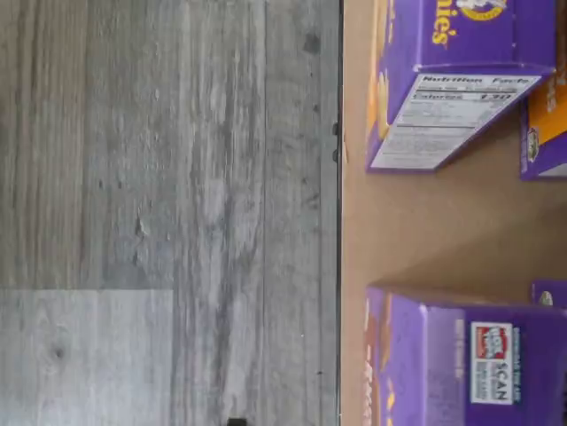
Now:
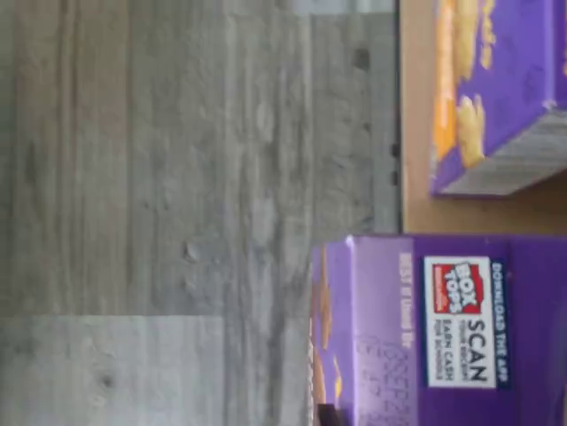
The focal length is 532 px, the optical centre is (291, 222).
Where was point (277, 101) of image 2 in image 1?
[230, 83]
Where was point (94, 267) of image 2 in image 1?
[49, 242]
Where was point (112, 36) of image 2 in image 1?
[72, 20]
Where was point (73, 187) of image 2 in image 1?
[30, 164]
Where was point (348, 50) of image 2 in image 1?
[298, 35]
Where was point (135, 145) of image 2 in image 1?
[91, 125]
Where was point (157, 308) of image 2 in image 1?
[109, 282]
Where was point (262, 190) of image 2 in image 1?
[214, 169]
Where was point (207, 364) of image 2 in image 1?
[157, 336]
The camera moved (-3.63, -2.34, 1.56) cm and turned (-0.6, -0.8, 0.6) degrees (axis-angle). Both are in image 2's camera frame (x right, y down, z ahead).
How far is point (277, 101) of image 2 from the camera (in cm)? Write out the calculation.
In image 1: (230, 83)
Lens distortion: small
With the camera's turn undone = (230, 83) rotated by (0.6, 0.8, -0.6) degrees = (236, 78)
Disparity in x = 236 − 277 = -41 px
Pixels from centre = 236 − 291 = -55 px
Depth = (focal length × move right − pixels from centre × move ahead) ÷ disparity = (532 × (-3.63) − (-55) × 1.56) ÷ (-41) = (-1931.16 − (-85.8)) ÷ (-41) = -1845.36 ÷ (-41) = 45.0 cm
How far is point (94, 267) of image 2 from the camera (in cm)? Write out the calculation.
In image 1: (49, 242)
Lens distortion: small
With the camera's turn undone = (49, 242) rotated by (0.6, 0.8, -0.6) degrees = (58, 239)
Disparity in x = 58 − 94 = -36 px
Pixels from centre = 58 − 291 = -233 px
Depth = (focal length × move right − pixels from centre × move ahead) ÷ disparity = (532 × (-3.63) − (-233) × 1.56) ÷ (-36) = (-1931.16 − (-363.48)) ÷ (-36) = -1567.68 ÷ (-36) = 43.5 cm
